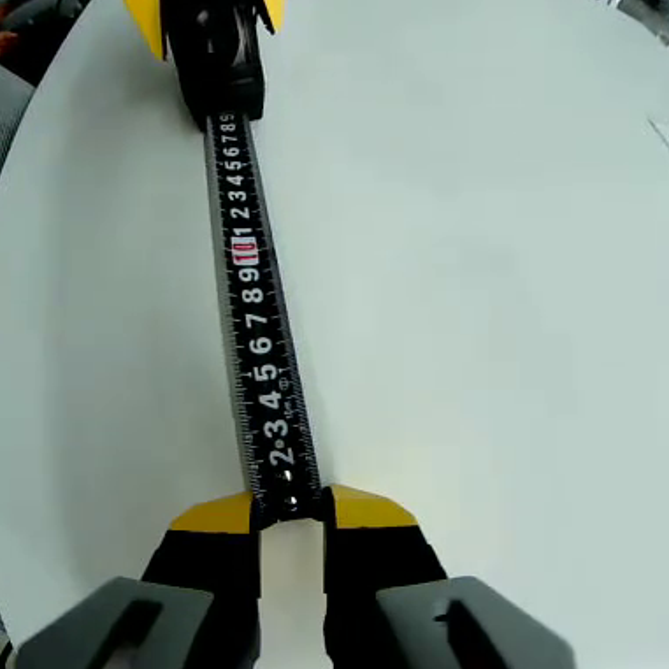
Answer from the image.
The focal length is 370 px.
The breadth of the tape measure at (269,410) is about 0.024 metres.
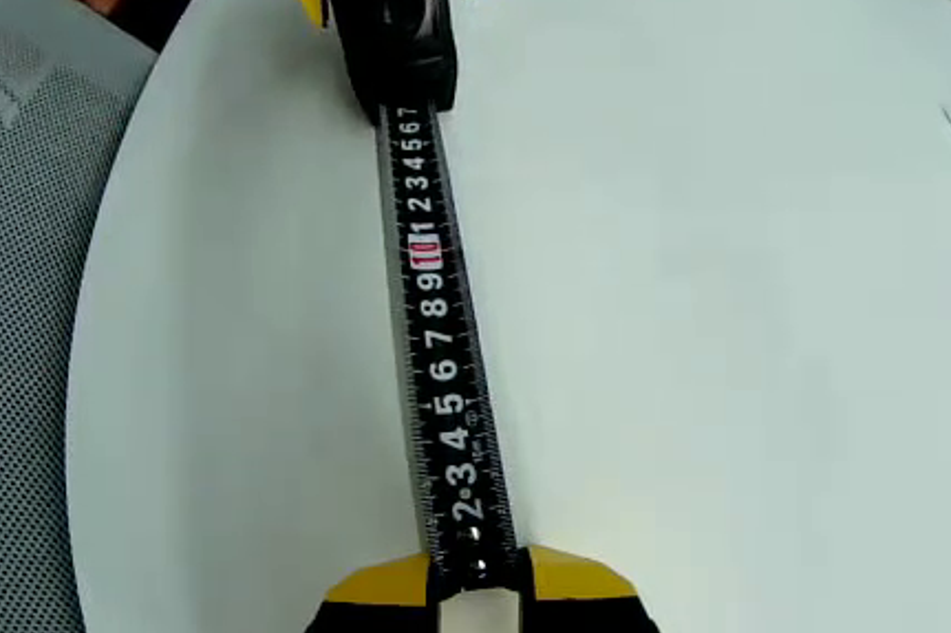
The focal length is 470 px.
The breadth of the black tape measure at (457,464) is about 0.025 metres.
